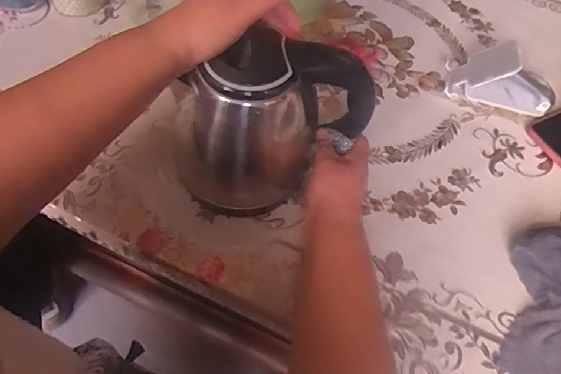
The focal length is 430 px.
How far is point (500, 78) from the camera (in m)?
0.563
